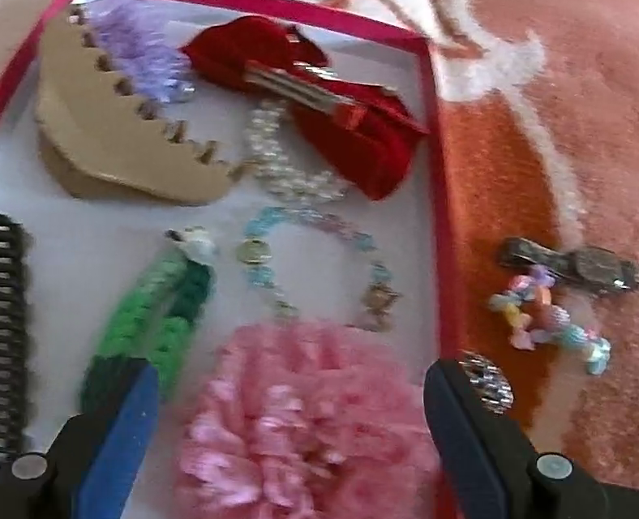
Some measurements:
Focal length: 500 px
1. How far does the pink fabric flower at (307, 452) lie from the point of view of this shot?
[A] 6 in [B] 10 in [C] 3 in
A
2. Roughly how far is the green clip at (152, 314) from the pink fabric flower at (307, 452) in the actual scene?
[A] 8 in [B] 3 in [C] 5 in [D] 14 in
B
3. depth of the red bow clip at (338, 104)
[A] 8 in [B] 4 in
A
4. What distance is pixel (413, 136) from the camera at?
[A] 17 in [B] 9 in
B
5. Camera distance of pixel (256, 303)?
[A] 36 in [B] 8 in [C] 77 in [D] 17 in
B
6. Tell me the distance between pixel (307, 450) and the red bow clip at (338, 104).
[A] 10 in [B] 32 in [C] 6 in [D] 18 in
C
